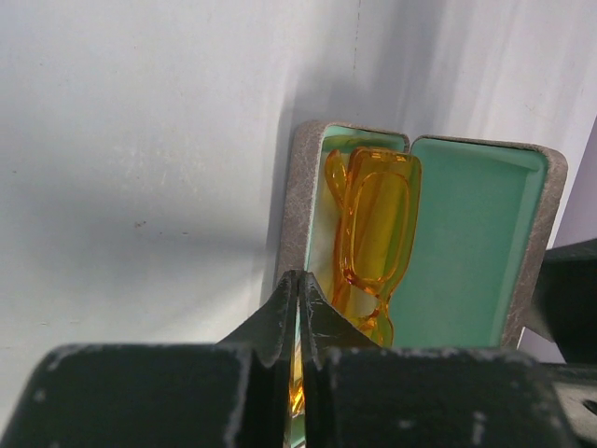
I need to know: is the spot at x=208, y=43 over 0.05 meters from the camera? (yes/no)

yes

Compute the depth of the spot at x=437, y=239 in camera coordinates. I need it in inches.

6.4 inches

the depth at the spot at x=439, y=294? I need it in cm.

16.2 centimeters

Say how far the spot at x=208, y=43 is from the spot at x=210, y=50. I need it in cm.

0.2 centimeters

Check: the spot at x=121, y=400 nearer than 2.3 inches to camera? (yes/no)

yes

